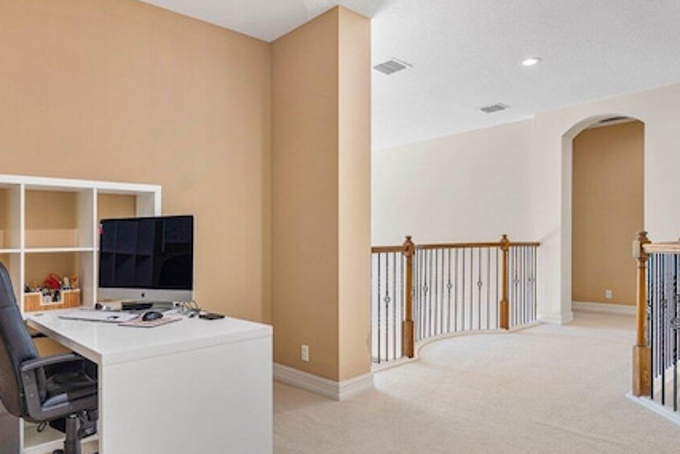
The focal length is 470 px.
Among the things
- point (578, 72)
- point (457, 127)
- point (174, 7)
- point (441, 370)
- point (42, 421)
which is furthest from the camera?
point (457, 127)

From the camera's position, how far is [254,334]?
210 cm

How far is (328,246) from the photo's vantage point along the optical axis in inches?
136

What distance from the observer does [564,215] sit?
20.4ft

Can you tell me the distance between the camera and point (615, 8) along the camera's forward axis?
357 cm

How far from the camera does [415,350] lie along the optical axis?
15.5 ft

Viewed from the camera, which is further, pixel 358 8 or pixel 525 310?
pixel 525 310

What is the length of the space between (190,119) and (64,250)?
1.39m

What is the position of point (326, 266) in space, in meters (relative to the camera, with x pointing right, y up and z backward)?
(-0.10, -0.30, -3.47)

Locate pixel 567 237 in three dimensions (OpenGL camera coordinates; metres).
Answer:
(2.97, -0.15, -6.28)

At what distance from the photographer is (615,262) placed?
6884 mm

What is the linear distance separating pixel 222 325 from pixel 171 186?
1565mm

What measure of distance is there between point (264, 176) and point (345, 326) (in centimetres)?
143

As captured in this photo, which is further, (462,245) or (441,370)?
(462,245)

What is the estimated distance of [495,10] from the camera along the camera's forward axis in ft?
11.8

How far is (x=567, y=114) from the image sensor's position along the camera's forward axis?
6.17 meters

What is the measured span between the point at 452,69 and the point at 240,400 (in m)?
3.93

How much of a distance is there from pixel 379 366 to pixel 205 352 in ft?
8.11

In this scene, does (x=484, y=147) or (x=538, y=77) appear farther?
(x=484, y=147)

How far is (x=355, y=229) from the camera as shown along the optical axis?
353 cm

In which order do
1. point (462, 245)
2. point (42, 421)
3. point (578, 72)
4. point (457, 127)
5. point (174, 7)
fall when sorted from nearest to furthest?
1. point (42, 421)
2. point (174, 7)
3. point (578, 72)
4. point (462, 245)
5. point (457, 127)

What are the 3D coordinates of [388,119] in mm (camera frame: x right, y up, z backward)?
(680, 1507, -6798)

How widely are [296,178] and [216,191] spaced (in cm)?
63
